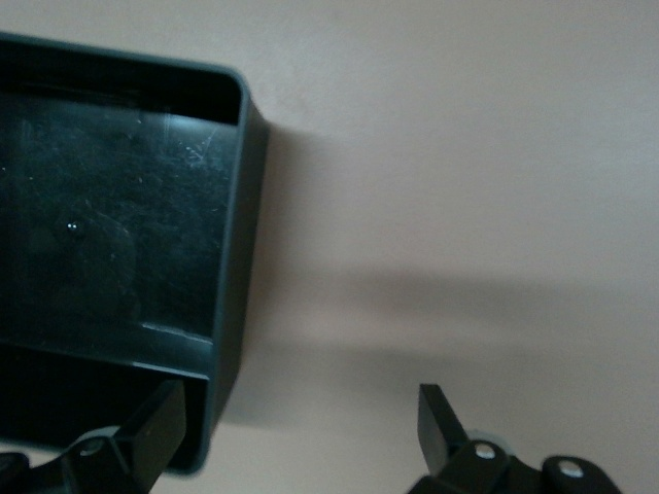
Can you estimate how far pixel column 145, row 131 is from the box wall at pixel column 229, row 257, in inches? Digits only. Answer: 6.1
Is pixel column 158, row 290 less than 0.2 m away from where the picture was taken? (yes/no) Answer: No.
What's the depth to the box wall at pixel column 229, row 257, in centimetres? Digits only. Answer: 22.6
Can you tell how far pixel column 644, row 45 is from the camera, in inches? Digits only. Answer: 11.4
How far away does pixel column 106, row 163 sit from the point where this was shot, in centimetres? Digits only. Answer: 31.5
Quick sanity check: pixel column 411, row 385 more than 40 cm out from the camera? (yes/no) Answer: No.
